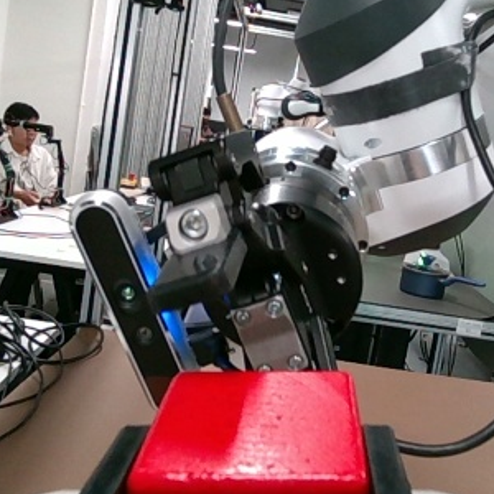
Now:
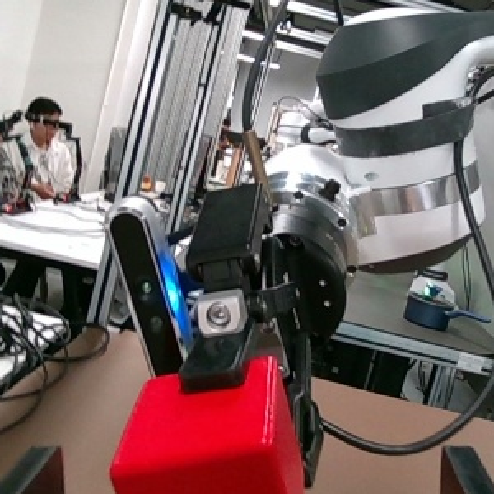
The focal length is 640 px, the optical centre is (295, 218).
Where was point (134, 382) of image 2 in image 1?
[132, 378]
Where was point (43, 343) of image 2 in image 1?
[37, 347]
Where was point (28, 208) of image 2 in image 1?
[14, 215]
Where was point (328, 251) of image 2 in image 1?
moved
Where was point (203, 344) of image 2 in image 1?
moved
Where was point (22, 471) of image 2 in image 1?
on the gripper
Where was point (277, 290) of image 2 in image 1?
moved
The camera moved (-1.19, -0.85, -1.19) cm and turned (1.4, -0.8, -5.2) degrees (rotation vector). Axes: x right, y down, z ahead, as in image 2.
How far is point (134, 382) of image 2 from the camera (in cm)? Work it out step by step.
In image 1: (132, 378)
Lens distortion: small
Corrected for the turn = (132, 378) rotated by (-1.4, 0.8, 5.2) degrees = (126, 379)
Shift in x = 126 - 134 = -8 px, too small to triangulate
Depth by eye ~ 114.9 cm
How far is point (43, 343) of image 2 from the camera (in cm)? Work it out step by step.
In image 1: (37, 347)
Lens distortion: small
Corrected for the turn = (37, 347) rotated by (-1.4, 0.8, 5.2) degrees = (35, 339)
Shift in x = 35 - 43 = -8 px, too small to triangulate
Depth by eye ~ 120.0 cm
